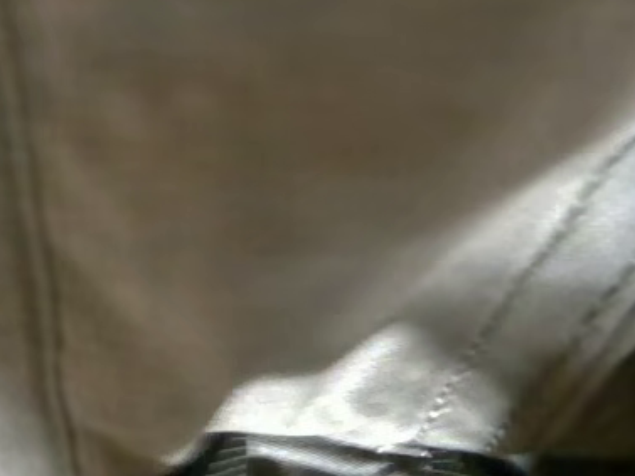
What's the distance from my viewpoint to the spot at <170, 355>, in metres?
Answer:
0.098 metres
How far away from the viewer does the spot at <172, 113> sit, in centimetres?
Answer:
8.1 centimetres
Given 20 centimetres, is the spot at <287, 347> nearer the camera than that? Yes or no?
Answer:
yes
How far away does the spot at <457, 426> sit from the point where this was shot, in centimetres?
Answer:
10.1 centimetres
